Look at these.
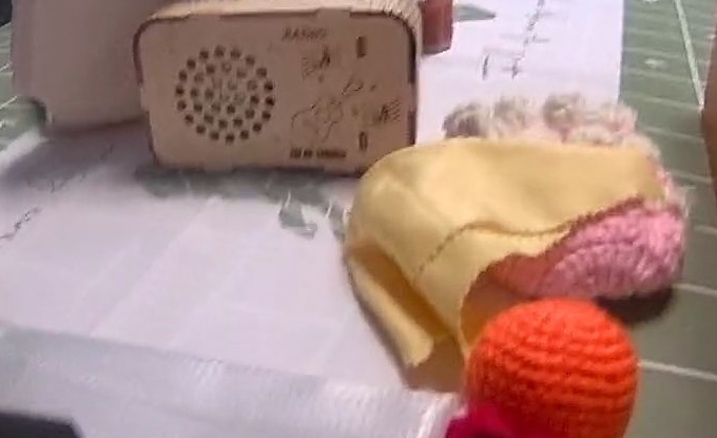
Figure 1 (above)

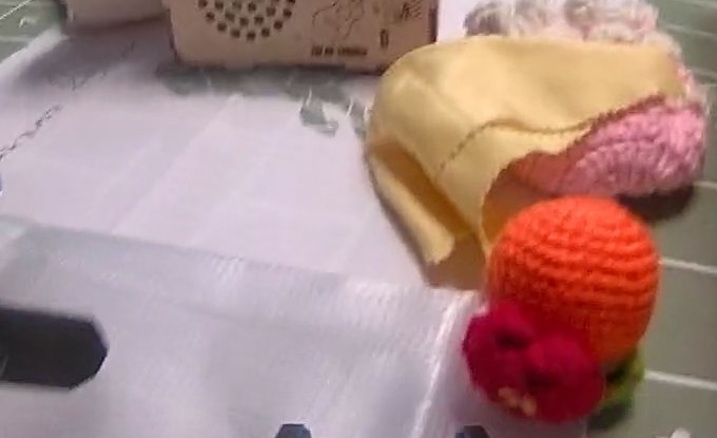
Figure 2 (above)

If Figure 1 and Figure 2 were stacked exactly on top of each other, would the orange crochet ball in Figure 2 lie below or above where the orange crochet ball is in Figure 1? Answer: above
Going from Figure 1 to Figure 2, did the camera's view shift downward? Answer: yes
